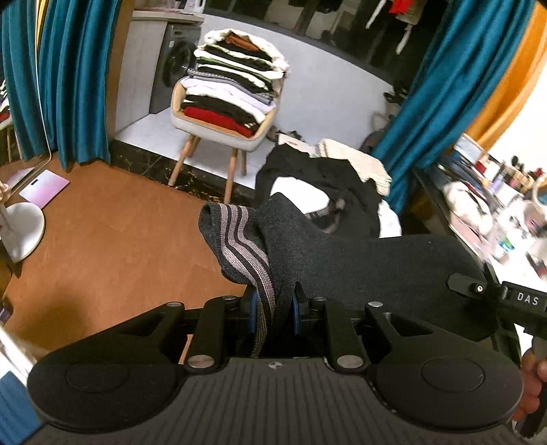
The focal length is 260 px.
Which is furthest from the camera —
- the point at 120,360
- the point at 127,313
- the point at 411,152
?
the point at 411,152

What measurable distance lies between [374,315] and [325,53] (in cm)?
251.1

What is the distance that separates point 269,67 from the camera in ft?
3.406

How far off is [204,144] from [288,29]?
144.0cm

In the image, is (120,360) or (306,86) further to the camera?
(306,86)

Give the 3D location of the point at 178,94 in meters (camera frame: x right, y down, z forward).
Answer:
(-0.463, -0.643, 1.059)

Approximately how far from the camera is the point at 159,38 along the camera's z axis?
137.0 centimetres

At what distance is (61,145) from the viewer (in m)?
0.962

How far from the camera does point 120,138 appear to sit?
1.507 metres

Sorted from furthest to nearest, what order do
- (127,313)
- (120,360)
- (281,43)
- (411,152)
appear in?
(281,43) > (411,152) > (127,313) > (120,360)

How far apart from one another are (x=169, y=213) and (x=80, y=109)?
2.569 feet

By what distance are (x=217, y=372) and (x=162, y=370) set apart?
0.047 ft

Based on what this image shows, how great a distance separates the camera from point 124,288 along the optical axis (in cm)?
86.3

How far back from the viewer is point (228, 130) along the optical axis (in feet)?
3.738

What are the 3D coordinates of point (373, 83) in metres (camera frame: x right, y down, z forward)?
(0.926, -1.354, 2.004)

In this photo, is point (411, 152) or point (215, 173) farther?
point (215, 173)

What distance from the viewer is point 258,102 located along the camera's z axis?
1.099 m

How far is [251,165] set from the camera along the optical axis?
1.745 meters

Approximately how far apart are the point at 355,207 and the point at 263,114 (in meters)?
0.664

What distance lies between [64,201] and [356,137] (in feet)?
8.078

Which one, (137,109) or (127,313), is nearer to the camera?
(127,313)

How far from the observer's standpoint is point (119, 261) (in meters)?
0.925

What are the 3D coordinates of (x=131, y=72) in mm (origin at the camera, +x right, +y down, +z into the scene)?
(-986, -1072, 1326)
